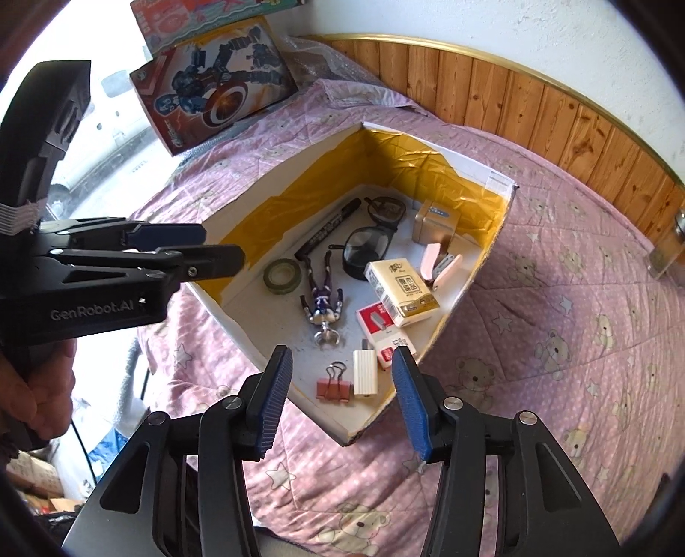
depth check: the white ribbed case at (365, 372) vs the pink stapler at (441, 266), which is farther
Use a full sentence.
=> Between the white ribbed case at (365, 372) and the pink stapler at (441, 266), the one lying at greater depth is the pink stapler.
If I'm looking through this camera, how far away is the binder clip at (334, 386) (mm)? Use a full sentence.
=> From the lens, the binder clip at (334, 386) is about 250 millimetres away.
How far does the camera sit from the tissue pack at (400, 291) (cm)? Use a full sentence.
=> The distance between the lens and the tissue pack at (400, 291) is 26.2 centimetres.
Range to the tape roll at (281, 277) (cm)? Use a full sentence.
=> Seen from the camera, the tape roll at (281, 277) lies at a depth of 32.1 centimetres.
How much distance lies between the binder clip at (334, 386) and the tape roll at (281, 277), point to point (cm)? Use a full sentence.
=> distance from the binder clip at (334, 386) to the tape roll at (281, 277) is roughly 14.7 centimetres
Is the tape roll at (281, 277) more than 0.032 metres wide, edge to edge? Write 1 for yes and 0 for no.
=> 1
